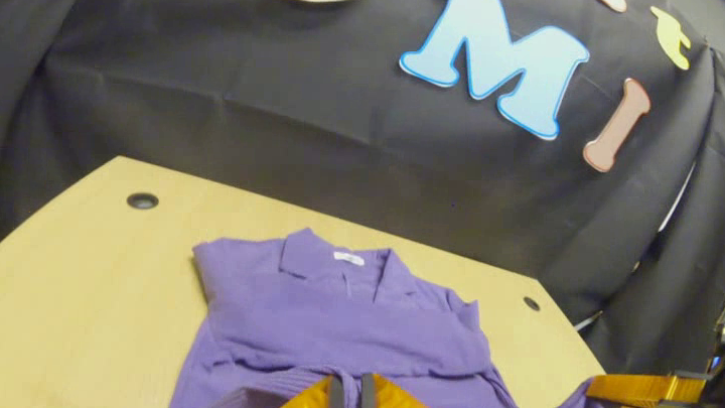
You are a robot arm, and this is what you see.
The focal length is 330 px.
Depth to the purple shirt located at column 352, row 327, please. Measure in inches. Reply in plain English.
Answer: The distance between the camera and the purple shirt located at column 352, row 327 comes out to 15.0 inches.
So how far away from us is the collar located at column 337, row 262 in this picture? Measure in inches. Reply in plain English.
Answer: Measured from the camera, the collar located at column 337, row 262 is 21.4 inches away.
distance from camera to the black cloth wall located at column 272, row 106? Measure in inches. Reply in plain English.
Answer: The black cloth wall located at column 272, row 106 is at a depth of 24.2 inches.
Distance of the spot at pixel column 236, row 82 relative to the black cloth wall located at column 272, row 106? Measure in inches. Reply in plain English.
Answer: The black cloth wall located at column 272, row 106 and the spot at pixel column 236, row 82 are 3.9 inches apart.
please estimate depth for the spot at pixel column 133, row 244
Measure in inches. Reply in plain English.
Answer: The camera is separated from the spot at pixel column 133, row 244 by 15.5 inches.
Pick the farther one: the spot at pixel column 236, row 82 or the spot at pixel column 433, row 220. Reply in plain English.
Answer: Given the spot at pixel column 236, row 82 and the spot at pixel column 433, row 220, the farther one from the lens is the spot at pixel column 433, row 220.
